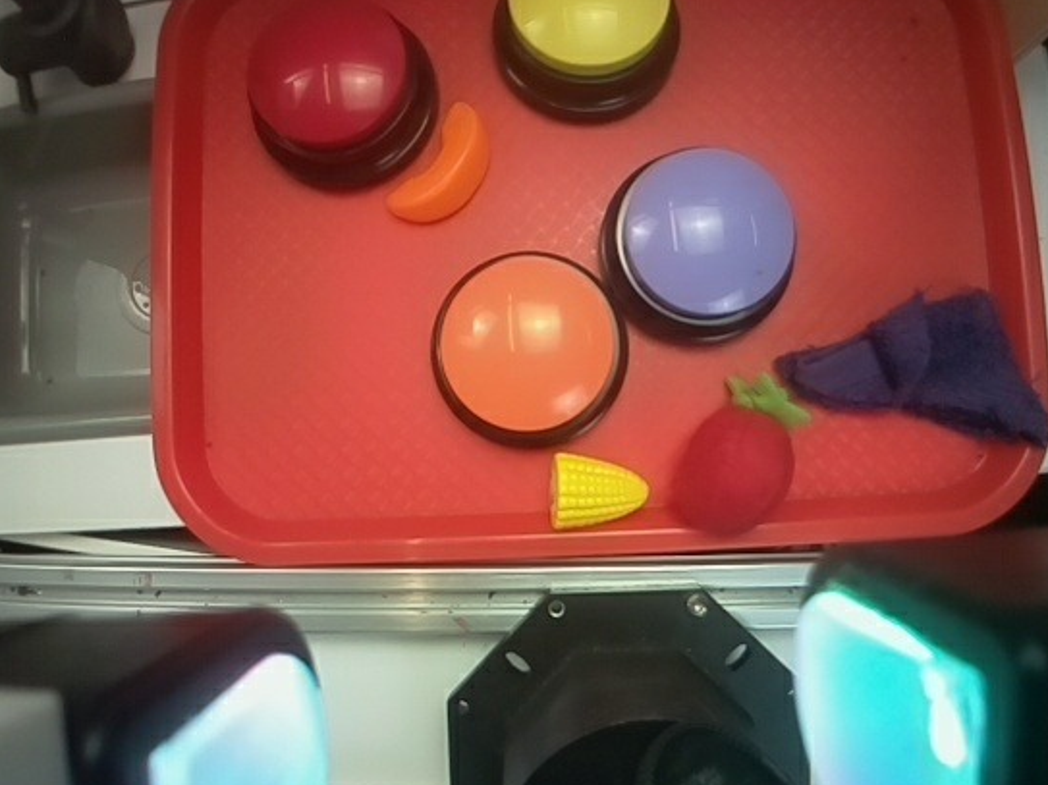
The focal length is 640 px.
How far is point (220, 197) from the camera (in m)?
0.29
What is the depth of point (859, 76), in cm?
30.2
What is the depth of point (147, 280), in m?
0.29
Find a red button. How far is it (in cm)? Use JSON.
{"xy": [330, 72], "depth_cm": 26.0}
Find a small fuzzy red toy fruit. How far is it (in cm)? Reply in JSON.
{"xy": [734, 463], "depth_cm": 25.7}
